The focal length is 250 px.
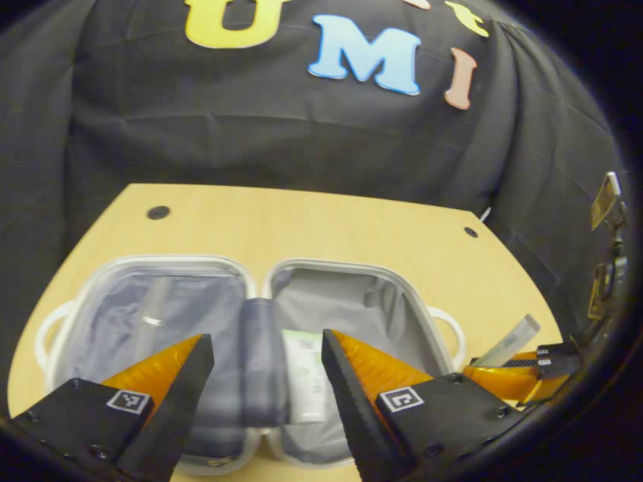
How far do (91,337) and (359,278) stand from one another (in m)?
0.389

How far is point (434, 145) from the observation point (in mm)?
908

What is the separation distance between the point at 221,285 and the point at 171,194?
0.412 m

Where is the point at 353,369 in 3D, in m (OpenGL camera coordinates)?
(0.018, -0.068, -0.099)

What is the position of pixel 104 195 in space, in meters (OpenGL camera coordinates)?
(-0.934, 0.223, -0.730)

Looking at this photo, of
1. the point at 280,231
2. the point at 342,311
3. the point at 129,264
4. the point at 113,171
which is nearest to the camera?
the point at 129,264

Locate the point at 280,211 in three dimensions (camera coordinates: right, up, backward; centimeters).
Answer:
(-9.8, 8.2, -57.7)

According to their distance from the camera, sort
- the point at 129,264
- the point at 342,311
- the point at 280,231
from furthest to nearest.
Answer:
the point at 280,231 > the point at 342,311 > the point at 129,264

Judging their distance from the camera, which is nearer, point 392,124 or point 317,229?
point 317,229

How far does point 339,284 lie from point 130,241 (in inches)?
16.16

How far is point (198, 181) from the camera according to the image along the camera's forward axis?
808 millimetres

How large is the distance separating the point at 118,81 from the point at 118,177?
1.575 feet

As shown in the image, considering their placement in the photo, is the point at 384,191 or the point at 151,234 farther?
the point at 384,191

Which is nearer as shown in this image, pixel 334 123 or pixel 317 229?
pixel 317 229

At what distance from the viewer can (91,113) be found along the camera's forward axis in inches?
19.61

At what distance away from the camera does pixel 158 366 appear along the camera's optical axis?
0.081m

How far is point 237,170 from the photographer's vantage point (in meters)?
0.818

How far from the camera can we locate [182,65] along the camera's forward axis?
526 millimetres

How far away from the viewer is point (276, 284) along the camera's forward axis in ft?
1.097

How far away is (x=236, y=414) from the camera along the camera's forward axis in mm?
175

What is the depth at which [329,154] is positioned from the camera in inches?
33.81

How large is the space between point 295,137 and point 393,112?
406 mm

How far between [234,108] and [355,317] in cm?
80.5
